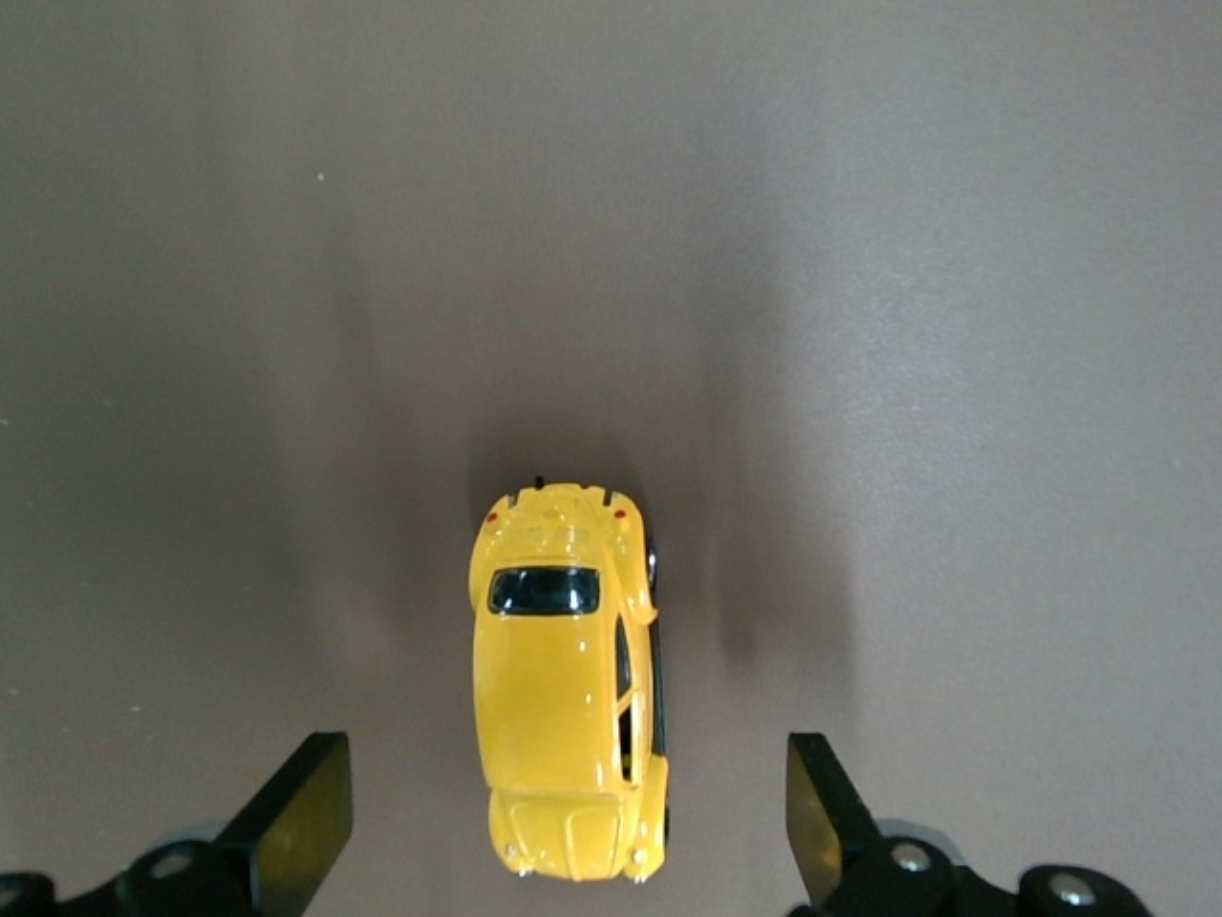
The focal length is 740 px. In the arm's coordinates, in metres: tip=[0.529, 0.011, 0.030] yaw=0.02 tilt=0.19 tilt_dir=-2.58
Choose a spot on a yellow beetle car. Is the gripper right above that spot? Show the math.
Yellow beetle car: pixel (569, 726)
Where the gripper would land: (573, 739)
Error right in the picture ≈ -0.001 m
Error up in the picture ≈ 0.002 m
Picture right, in the arm's axes = (cos(yaw), sin(yaw)) = (cos(0.02), sin(0.02)) = (1.000, 0.020)
Picture up, in the arm's axes = (-sin(yaw), cos(yaw)) = (-0.020, 1.000)
Move = error right × picture right + error up × picture up = -0.001 × (1.000, 0.020) + 0.002 × (-0.020, 1.000) = (-0.001, 0.002) m
New position = tip + move = (0.529, 0.011) + (-0.001, 0.002) = (0.528, 0.013) m
Distance to move = √((-0.001)² + 0.002²) = 0.002 m
Lined up (within 0.02 m)? 0.002 < 0.02, so yes
